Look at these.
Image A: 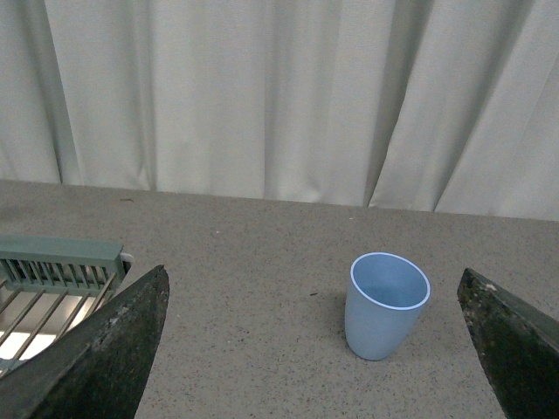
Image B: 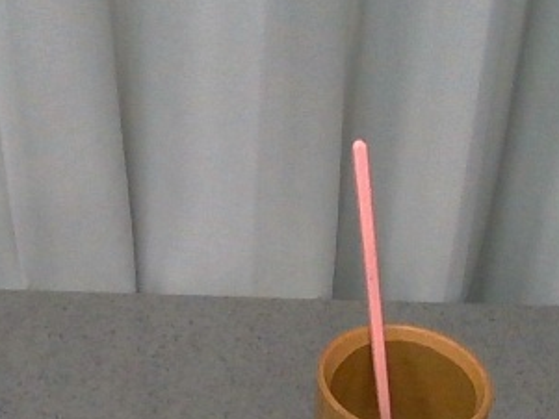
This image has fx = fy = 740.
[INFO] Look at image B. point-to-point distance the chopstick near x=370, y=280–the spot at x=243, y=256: 254 mm
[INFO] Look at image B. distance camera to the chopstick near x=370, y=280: 375 mm
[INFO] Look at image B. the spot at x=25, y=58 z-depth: 521 mm
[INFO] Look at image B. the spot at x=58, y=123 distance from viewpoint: 548 mm
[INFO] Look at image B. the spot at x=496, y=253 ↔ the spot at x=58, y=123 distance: 396 mm
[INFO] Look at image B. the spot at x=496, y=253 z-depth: 677 mm
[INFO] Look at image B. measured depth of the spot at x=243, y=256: 617 mm
